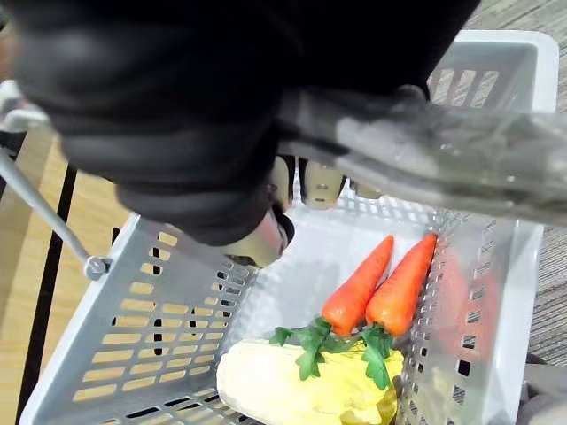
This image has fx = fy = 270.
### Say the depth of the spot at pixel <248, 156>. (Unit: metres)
About 0.065 metres

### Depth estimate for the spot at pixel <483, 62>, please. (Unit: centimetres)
About 16.3 centimetres

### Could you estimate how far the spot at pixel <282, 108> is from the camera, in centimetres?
About 6.4 centimetres

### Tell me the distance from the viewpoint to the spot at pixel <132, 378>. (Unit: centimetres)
About 23.2 centimetres

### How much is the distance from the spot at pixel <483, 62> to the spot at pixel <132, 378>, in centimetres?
About 35.1 centimetres

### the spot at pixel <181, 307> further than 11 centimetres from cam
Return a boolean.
True

